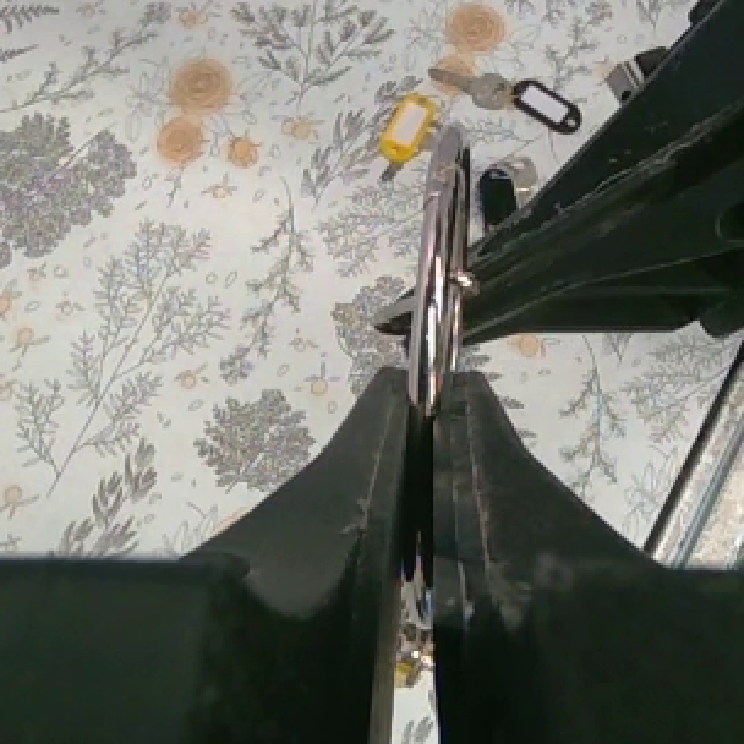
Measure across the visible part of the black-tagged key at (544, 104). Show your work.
Physical size ~ 4.9 cm
Edges: (514, 86), (578, 126)
Size in pixels = sqrt((578 - 514)**2 + (126 - 86)**2) = 75 px
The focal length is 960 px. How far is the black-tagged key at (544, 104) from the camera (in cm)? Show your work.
Depth = focal length * physical size / size in pixels = 960 * 4.9 / 75 = 62.7 cm
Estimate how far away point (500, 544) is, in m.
0.08
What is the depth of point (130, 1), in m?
0.62
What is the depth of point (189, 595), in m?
0.03
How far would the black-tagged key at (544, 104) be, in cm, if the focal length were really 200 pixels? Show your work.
Depth = focal length * physical size / size in pixels = 200 * 4.9 / 75 = 13.1 cm
